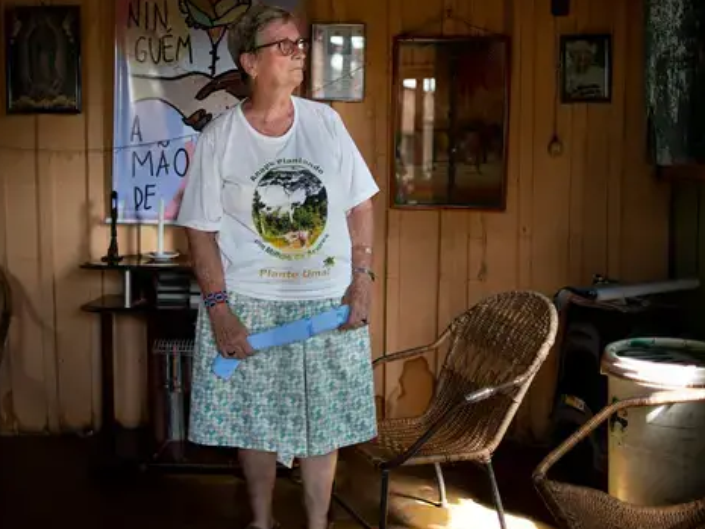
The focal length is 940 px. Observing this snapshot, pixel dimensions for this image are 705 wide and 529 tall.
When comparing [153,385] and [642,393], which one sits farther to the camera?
[153,385]

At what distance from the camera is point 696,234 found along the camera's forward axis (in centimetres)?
368

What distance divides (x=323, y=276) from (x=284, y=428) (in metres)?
0.45

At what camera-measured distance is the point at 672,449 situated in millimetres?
2740

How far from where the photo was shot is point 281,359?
270cm

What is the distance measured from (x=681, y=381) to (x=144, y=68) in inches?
98.3

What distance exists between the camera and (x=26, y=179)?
4.07 meters

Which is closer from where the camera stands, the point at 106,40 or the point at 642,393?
the point at 642,393

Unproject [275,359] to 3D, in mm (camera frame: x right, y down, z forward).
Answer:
(-221, 273, 2693)

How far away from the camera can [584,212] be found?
402 cm

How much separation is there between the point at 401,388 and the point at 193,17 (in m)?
1.83

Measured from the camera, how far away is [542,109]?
3976 mm

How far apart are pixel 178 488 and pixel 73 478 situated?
1.41 ft

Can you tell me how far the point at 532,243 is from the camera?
4.03 m

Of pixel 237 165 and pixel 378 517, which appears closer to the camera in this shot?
pixel 237 165

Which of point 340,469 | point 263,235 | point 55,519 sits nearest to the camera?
point 263,235

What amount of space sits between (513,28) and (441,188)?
2.41 ft

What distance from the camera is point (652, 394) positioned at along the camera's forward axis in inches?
98.2

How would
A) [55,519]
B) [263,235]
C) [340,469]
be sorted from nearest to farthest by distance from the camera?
[263,235] → [55,519] → [340,469]

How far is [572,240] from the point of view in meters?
4.03

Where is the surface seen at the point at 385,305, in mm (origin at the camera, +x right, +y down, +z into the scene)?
(144, 177, 4081)

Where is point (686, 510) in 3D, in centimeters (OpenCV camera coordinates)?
(88, 65, 253)

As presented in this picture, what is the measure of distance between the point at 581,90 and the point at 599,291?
97 cm
